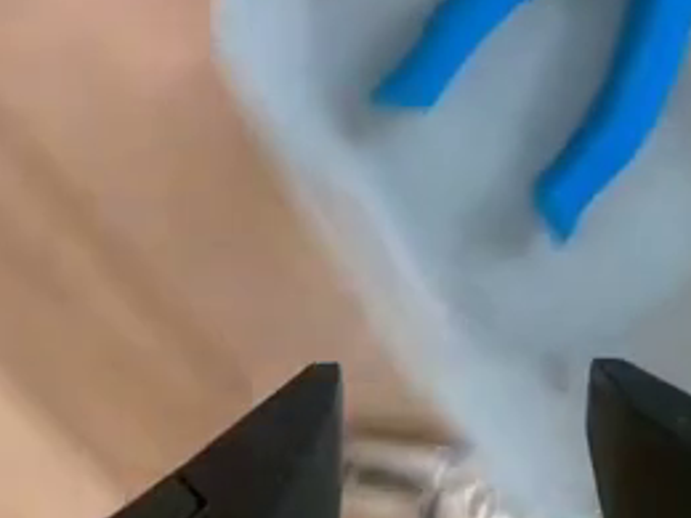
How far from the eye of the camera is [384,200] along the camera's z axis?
23.2 centimetres

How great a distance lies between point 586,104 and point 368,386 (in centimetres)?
9.9

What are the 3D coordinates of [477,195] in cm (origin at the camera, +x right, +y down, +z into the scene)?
(3.6, -1.7, 23.2)

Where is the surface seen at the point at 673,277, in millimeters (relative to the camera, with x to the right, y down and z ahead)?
(92, 5, 235)

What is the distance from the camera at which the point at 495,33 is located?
224 mm

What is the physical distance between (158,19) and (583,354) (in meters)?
0.15

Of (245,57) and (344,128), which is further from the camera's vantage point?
(344,128)

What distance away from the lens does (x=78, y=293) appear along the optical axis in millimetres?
245

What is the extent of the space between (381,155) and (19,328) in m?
0.11

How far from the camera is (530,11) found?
22.3 cm

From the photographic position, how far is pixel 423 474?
0.25 m

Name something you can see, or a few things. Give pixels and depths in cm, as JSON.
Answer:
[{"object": "grey tray", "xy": [325, 112], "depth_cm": 23.0}]

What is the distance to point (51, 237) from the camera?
0.24 meters

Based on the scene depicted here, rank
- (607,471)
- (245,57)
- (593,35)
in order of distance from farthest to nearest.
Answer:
(593,35) > (245,57) > (607,471)

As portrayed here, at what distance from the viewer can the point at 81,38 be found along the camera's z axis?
23.2 cm

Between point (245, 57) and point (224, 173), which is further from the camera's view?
point (224, 173)

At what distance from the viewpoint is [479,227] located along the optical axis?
23.4 cm

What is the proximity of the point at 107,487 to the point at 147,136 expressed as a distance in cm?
10.3
